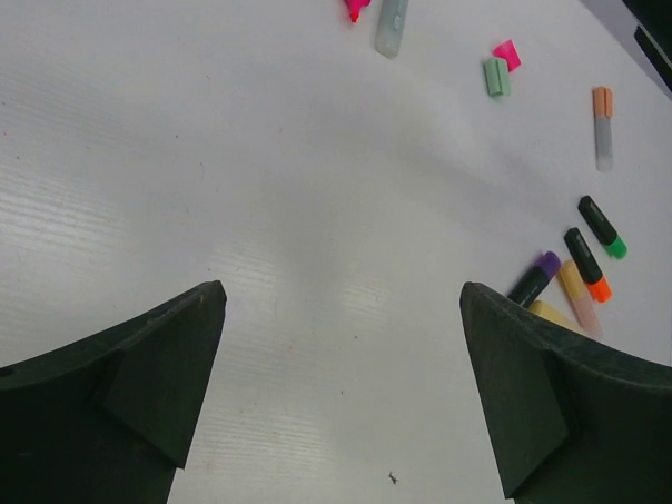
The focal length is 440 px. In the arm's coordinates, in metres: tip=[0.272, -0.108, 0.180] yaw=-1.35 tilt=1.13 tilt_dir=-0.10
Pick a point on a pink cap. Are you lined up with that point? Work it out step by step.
Pink cap: pixel (505, 50)
Going straight down, the gripper lands at: (207, 298)
Gap right in the image ≈ 0.305 m
Gap up in the image ≈ 0.275 m
Image right, in the arm's axes = (cos(yaw), sin(yaw)) = (cos(-1.35), sin(-1.35)) = (0.219, -0.976)
Image up, in the arm's axes = (-sin(yaw), cos(yaw)) = (0.976, 0.219)
Move = gap right * image right + gap up * image up = 0.305 * (0.219, -0.976) + 0.275 * (0.976, 0.219) = (0.335, -0.237) m
New position = tip + move = (0.272, -0.108) + (0.335, -0.237) = (0.607, -0.345) m
Length of the move = sqrt(0.335^2 + (-0.237)^2) = 0.410 m
Lined up (within 0.02 m)? 0.410 >= 0.02, so no
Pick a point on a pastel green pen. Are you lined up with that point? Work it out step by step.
Pastel green pen: pixel (392, 25)
Going straight down, the gripper lands at: (207, 298)
Gap right in the image ≈ 0.148 m
Gap up in the image ≈ 0.247 m
Image right, in the arm's axes = (cos(yaw), sin(yaw)) = (cos(-1.35), sin(-1.35)) = (0.219, -0.976)
Image up, in the arm's axes = (-sin(yaw), cos(yaw)) = (0.976, 0.219)
Move = gap right * image right + gap up * image up = 0.148 * (0.219, -0.976) + 0.247 * (0.976, 0.219) = (0.273, -0.090) m
New position = tip + move = (0.272, -0.108) + (0.273, -0.090) = (0.545, -0.198) m
Length of the move = sqrt(0.273^2 + (-0.090)^2) = 0.287 m
Lined up (within 0.02 m)? 0.287 >= 0.02, so no
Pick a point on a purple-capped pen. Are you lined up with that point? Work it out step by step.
Purple-capped pen: pixel (535, 280)
Going straight down, the gripper lands at: (207, 298)
Gap right in the image ≈ 0.345 m
Gap up in the image ≈ 0.021 m
Image right, in the arm's axes = (cos(yaw), sin(yaw)) = (cos(-1.35), sin(-1.35)) = (0.219, -0.976)
Image up, in the arm's axes = (-sin(yaw), cos(yaw)) = (0.976, 0.219)
Move = gap right * image right + gap up * image up = 0.345 * (0.219, -0.976) + 0.021 * (0.976, 0.219) = (0.096, -0.332) m
New position = tip + move = (0.272, -0.108) + (0.096, -0.332) = (0.368, -0.440) m
Length of the move = sqrt(0.096^2 + (-0.332)^2) = 0.346 m
Lined up (within 0.02 m)? 0.346 >= 0.02, so no
